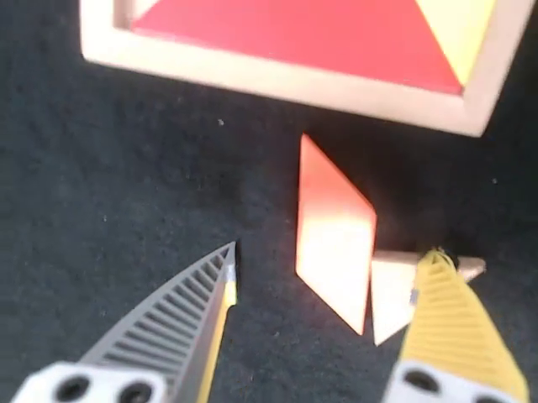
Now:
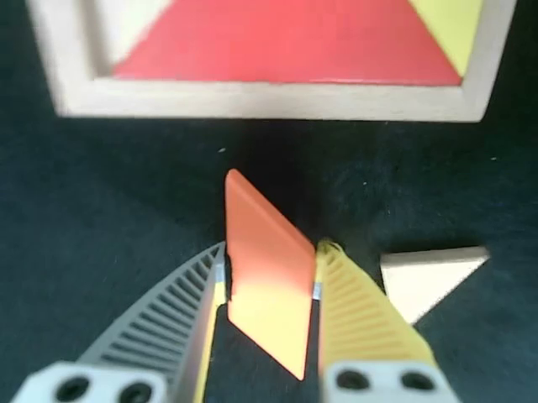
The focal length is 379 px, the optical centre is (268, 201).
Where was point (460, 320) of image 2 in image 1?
hidden
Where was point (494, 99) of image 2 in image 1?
[497, 116]
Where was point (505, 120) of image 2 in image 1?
[507, 140]
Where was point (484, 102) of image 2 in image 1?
[485, 117]
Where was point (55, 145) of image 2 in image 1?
[72, 93]
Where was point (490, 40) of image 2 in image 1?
[498, 53]
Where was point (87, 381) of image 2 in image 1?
on the gripper
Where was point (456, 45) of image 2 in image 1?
[460, 53]
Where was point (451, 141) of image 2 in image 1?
[446, 153]
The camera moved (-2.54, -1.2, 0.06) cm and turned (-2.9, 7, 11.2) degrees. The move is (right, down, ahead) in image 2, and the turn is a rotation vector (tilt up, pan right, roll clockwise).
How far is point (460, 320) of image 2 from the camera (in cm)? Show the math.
Match in image 1: hidden, so can't triangulate
Depth by eye ≈ 17.0 cm
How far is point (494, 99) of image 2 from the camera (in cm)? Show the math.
Match in image 1: (497, 116)
Lens distortion: small
Without the rotation = (497, 116) rotated by (2.9, -7, -11.2) degrees = (420, 65)
Shift in x = 420 − 494 = -74 px
Pixels from centre = 420 − 268 = 152 px
Depth = (focal length × move right − pixels from centre × move ahead) ÷ shift = (379 × (-2.54) − 152 × 0.06) ÷ (-74) = (-962.66 − 9.12) ÷ (-74) = -971.78 ÷ (-74) = 13.1 cm
